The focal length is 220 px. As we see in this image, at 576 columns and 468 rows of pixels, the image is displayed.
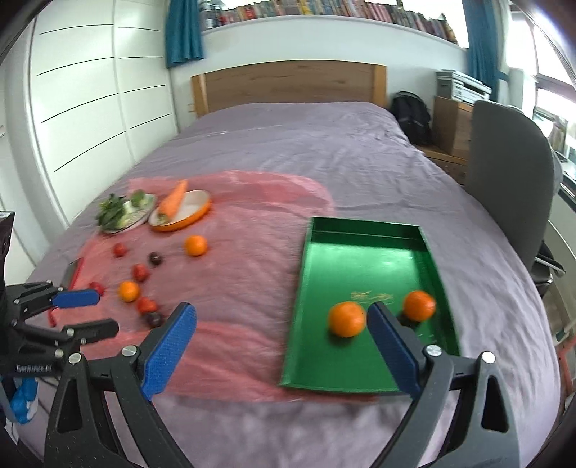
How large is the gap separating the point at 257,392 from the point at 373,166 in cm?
72.1

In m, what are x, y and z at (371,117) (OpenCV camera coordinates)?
(0.557, -0.767, 1.137)

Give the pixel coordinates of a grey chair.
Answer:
(508, 173)

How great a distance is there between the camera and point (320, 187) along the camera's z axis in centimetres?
51.3

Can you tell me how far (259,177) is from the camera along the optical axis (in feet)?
1.77

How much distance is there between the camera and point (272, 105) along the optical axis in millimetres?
1284

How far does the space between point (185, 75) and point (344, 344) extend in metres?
2.18

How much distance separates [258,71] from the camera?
1330 mm

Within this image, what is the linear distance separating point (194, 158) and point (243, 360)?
85.2cm

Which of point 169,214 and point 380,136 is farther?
point 380,136

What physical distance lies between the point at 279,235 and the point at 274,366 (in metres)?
0.23

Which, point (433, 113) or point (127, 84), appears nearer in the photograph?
point (127, 84)

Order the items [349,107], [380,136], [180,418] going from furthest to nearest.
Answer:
[349,107] → [380,136] → [180,418]

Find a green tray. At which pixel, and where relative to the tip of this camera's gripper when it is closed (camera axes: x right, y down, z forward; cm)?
[302, 288], offset (2.9, 3.0, 18.0)

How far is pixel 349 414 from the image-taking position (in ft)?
0.58

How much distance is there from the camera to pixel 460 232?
0.38m

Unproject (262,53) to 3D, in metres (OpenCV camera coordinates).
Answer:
(-0.148, -1.459, 1.257)

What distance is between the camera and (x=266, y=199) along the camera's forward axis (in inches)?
20.14

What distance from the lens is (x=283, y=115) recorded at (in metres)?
1.20
